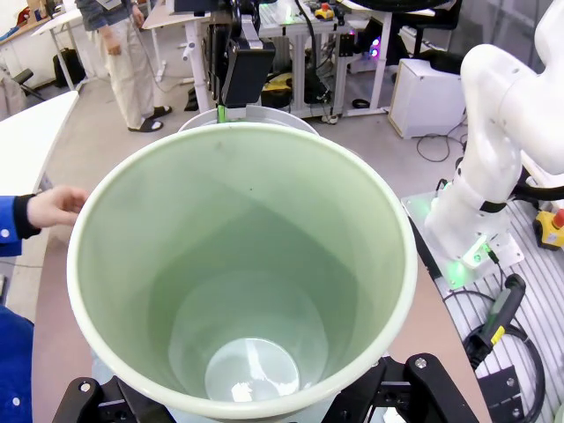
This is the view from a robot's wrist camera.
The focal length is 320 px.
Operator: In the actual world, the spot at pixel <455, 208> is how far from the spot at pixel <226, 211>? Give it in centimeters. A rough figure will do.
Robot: 53cm.
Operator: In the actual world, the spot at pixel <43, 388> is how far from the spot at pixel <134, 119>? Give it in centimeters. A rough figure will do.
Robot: 204cm.
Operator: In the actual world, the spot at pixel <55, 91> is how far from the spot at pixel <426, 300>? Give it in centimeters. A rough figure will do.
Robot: 389cm.
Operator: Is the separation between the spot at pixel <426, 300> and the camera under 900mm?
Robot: Yes.
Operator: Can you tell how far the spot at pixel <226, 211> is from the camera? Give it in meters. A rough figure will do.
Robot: 0.13m.
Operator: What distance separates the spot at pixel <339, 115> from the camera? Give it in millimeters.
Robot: 2152mm.
